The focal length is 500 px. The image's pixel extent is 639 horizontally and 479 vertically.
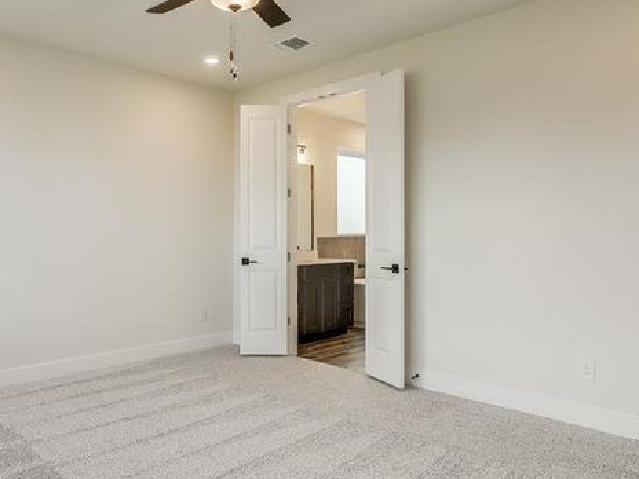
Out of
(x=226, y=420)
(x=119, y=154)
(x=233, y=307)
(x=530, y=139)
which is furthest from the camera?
(x=233, y=307)

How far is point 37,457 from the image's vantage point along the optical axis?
255 centimetres

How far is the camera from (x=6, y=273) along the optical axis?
3.73 meters

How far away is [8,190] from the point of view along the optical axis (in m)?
3.74

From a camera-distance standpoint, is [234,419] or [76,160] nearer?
[234,419]

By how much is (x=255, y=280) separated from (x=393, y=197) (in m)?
1.70

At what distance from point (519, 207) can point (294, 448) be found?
2319 millimetres

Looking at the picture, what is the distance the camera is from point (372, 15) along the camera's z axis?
3841mm

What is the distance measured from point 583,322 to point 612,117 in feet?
4.31

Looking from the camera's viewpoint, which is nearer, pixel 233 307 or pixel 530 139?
pixel 530 139

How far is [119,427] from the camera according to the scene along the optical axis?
304 cm

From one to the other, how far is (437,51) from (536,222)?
5.06 feet

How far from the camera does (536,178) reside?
12.6 ft

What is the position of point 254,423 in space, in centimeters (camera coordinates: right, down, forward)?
(-45, 120, 326)

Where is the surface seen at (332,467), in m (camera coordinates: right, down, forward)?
(0.05, 1.21, 2.73)

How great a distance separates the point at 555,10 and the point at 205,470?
12.0 ft

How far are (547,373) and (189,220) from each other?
3.43 m

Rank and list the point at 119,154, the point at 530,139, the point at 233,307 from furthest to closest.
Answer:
the point at 233,307, the point at 119,154, the point at 530,139

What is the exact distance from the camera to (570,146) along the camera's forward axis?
12.1ft

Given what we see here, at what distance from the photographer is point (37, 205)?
3933 mm

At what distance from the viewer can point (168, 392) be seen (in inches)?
147

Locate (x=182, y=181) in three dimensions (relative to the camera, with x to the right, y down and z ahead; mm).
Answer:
(-1471, -622, 5145)

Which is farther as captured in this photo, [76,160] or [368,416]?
[76,160]
